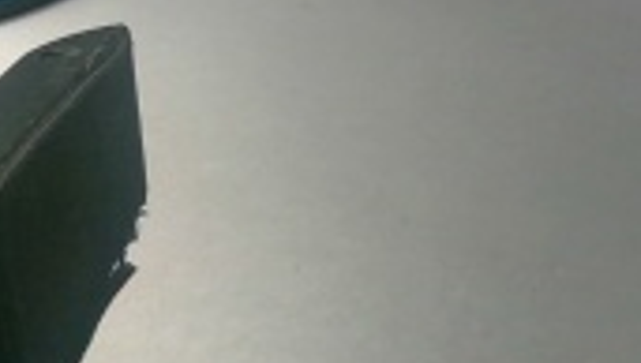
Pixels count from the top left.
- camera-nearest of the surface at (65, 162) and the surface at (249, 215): The surface at (65, 162).
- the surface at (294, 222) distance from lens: 16.7 centimetres.
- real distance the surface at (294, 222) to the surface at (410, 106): 3.6 centimetres.
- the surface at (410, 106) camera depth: 17.7 centimetres.
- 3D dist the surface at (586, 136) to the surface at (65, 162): 12.2 centimetres.
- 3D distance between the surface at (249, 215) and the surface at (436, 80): 5.1 centimetres.
